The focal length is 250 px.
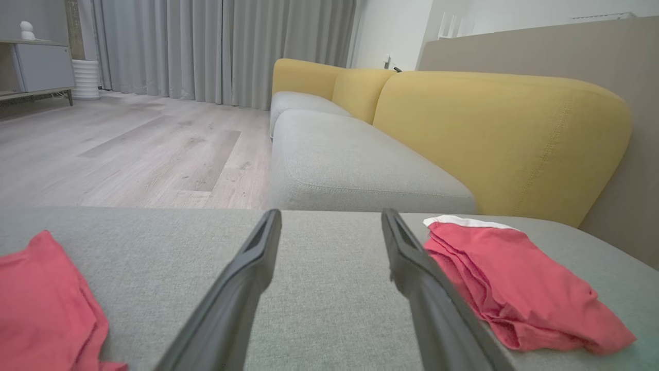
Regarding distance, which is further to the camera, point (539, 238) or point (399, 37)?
point (399, 37)

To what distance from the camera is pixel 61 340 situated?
0.477 feet

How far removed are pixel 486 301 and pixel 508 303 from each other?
1.8 cm

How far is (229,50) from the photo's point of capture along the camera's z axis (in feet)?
9.784

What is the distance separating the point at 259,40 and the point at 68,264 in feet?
11.395

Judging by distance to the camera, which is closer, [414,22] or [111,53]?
[414,22]

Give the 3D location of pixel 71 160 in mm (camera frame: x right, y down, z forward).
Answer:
(-1256, -178, 1165)

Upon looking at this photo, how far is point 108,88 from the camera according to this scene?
285.7 cm

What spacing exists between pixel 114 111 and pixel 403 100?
2398 mm

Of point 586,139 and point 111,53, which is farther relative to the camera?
point 111,53

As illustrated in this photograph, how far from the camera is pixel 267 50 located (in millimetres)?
3072

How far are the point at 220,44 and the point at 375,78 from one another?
2321 millimetres

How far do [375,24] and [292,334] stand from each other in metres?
2.927

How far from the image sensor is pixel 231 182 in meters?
1.250

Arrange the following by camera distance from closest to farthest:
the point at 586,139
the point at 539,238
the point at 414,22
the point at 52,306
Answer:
1. the point at 52,306
2. the point at 539,238
3. the point at 586,139
4. the point at 414,22

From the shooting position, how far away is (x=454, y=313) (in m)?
0.063

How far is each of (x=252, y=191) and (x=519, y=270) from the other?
3.652 feet

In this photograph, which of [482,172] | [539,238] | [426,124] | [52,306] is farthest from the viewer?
[426,124]

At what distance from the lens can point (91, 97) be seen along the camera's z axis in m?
2.289

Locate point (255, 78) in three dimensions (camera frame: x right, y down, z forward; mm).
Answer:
(-950, -1509, 3175)

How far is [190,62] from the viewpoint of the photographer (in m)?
2.945

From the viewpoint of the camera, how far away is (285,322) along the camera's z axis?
0.642ft

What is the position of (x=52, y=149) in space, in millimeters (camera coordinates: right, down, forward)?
(-1453, -249, 1240)
